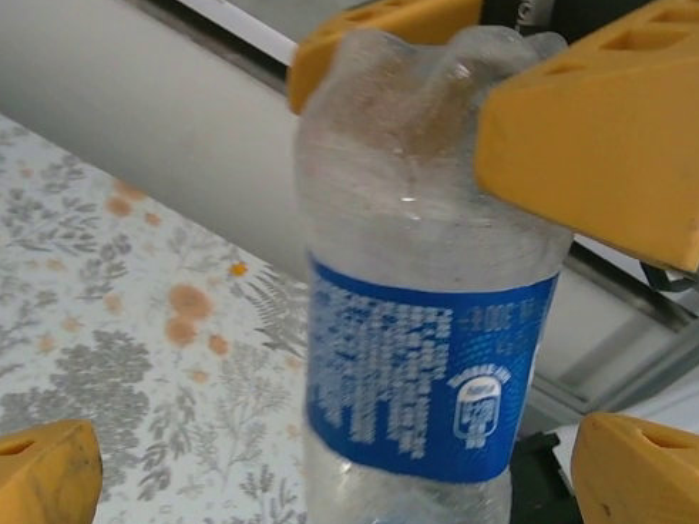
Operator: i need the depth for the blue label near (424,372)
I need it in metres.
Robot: 0.111 metres
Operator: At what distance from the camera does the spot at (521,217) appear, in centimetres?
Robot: 10.2 centimetres
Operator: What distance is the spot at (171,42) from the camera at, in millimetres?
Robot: 667 millimetres
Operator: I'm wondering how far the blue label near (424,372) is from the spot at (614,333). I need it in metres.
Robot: 0.805 metres
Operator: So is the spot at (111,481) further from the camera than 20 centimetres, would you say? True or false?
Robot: true
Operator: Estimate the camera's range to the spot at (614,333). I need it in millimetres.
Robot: 823 millimetres
